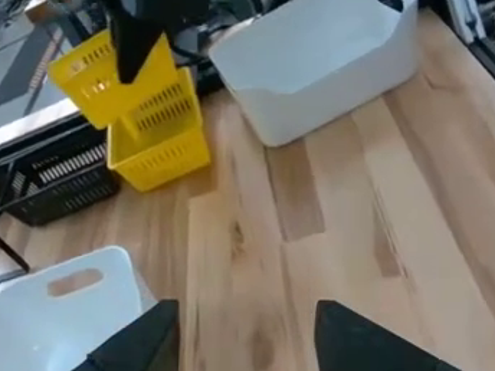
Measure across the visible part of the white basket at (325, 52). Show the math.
Actual span ≈ 20.0 cm
Opposite edges: (238, 101), (416, 3)
Apparent span = √((416 − 238)² + (101 − 3)²) = 203 px
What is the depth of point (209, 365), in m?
0.367
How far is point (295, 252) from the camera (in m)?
0.408
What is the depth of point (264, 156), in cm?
51.7
